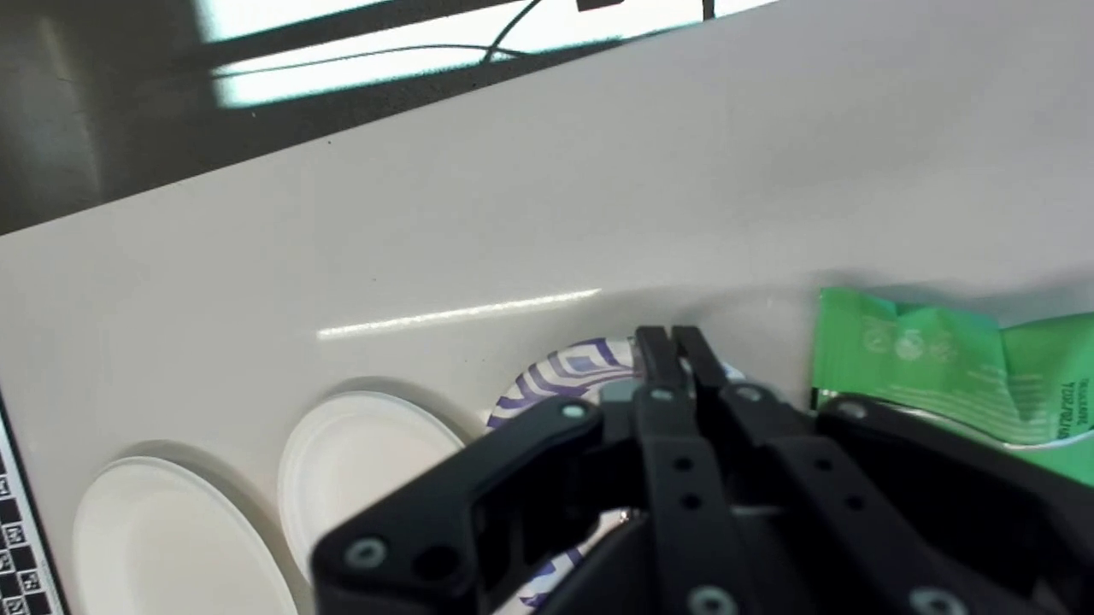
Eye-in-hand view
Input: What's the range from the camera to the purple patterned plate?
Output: Depth: 245 millimeters.
